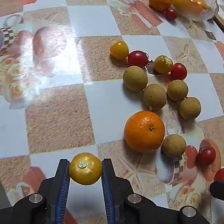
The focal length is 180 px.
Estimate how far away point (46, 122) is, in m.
0.174
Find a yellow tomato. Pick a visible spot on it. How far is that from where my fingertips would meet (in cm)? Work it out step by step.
Where the fingertips would meet: pixel (85, 164), depth ≈ 13.1 cm
Yellow tomato: pixel (85, 168), depth ≈ 10.9 cm
Forward = object depth - fingertip depth = 10.9 - 13.1 = -2.2 cm
Right of the fingertips ≈ 0.0 cm
Down from the fingertips ≈ -0.3 cm
Distance = √(forward² + right² + down²) = √((-2.2)² + 0.0² + (-0.3)²) = 2.2 cm
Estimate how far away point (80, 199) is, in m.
0.156
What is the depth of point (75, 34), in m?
0.210
